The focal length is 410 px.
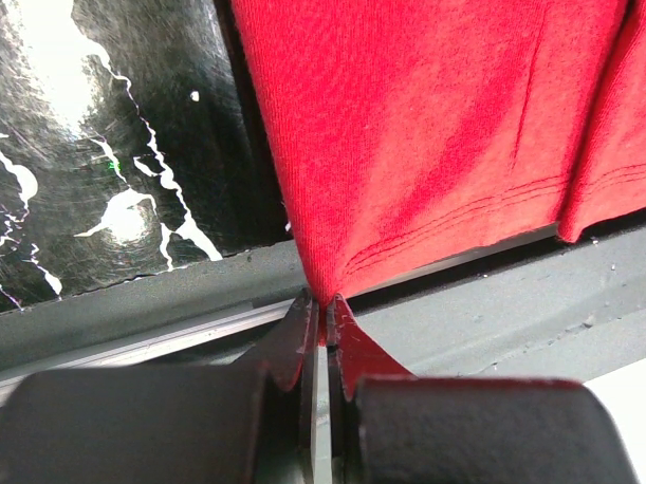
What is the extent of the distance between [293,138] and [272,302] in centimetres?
6.7

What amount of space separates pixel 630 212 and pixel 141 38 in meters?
0.225

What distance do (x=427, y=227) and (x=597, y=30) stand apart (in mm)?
86

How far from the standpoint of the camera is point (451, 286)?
0.179 m

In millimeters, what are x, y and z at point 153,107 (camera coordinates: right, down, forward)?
(-44, -35, 108)

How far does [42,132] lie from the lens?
0.339 feet

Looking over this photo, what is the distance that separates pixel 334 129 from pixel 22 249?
0.094 metres

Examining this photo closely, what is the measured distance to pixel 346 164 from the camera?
0.122m

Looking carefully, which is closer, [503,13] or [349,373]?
[349,373]

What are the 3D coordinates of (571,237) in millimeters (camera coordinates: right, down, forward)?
(106, -2, 173)

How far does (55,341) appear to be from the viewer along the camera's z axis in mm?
134

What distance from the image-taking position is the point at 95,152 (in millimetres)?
109

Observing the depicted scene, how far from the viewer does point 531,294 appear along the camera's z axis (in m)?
0.199

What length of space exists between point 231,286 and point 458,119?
3.72 inches

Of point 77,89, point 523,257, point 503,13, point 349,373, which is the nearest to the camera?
point 349,373

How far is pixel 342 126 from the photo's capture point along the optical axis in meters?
0.116

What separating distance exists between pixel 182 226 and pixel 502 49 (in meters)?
0.113

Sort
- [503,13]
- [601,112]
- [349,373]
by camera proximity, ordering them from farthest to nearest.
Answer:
[601,112]
[503,13]
[349,373]

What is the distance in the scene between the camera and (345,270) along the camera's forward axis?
0.139 m

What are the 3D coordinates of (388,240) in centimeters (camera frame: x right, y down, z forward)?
(2.3, 0.0, 14.4)

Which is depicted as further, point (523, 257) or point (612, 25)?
point (523, 257)

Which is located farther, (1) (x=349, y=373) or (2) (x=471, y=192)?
(2) (x=471, y=192)

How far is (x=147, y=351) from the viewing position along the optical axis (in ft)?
0.481
